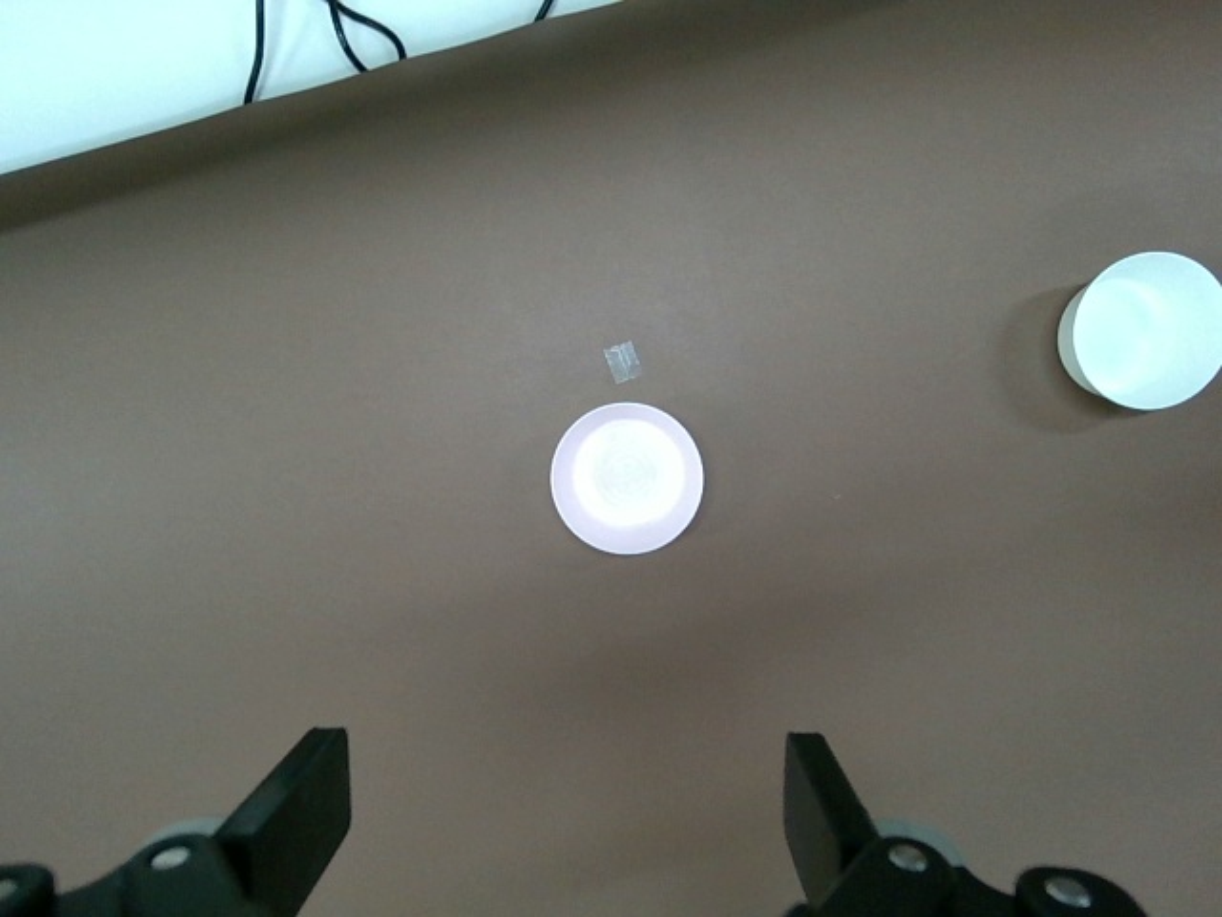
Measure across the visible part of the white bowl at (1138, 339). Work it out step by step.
True size ≈ 12.1 cm
Edges: (1139, 255), (1139, 407)
Apparent size = 407 - 255 = 152 px
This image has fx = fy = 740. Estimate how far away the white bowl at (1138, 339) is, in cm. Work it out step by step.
Distance from the camera = focal length × true size / apparent size = 740 × 12.1 / 152 = 58.9 cm
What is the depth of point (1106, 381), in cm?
59.6
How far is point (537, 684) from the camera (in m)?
0.635
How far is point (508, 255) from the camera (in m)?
0.611
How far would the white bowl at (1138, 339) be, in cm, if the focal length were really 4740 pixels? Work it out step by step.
Distance from the camera = focal length × true size / apparent size = 4740 × 12.1 / 152 = 377.3 cm
